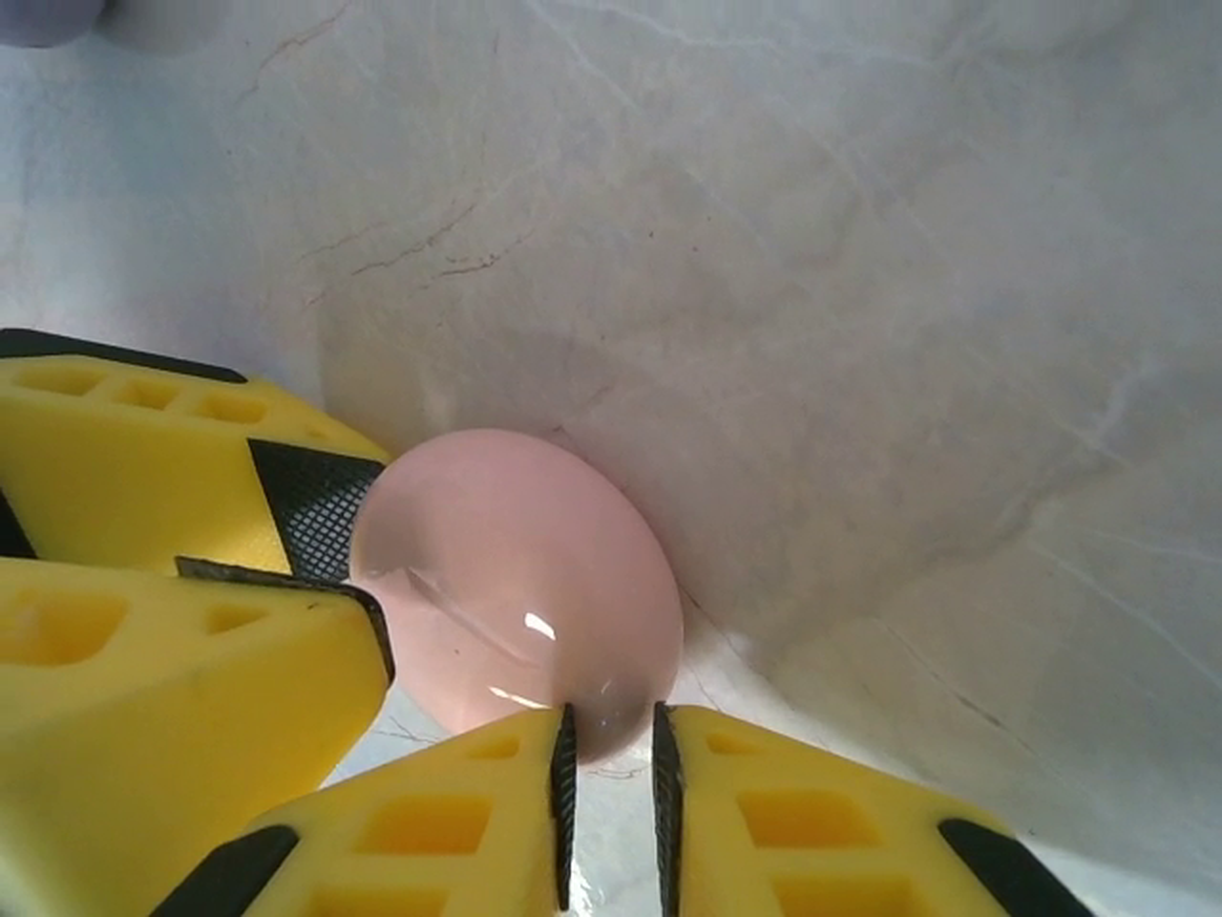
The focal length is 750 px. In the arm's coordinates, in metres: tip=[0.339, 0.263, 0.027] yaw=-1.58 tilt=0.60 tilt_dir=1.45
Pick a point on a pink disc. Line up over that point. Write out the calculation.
Pink disc: pixel (520, 577)
Where the gripper would land: (614, 743)
Offset right in the picture ≈ -0.012 m
Offset up in the picture ≈ 0.021 m
Picture right, in the arm's axes = (cos(yaw), sin(yaw)) = (cos(-1.58), sin(-1.58)) = (-0.009, -1.000)
Picture up, in the arm's axes = (-sin(yaw), cos(yaw)) = (1.000, -0.009)
Move = offset right * picture right + offset up * picture up = -0.012 * (-0.009, -1.000) + 0.021 * (1.000, -0.009) = (0.021, 0.012) m
Target = tip + move = (0.339, 0.263) + (0.021, 0.012) = (0.360, 0.275) m
Length of the move = sqrt(0.021^2 + 0.012^2) = 0.024 m
Lined up already (within 0.02 m)? 0.024 >= 0.02, so no
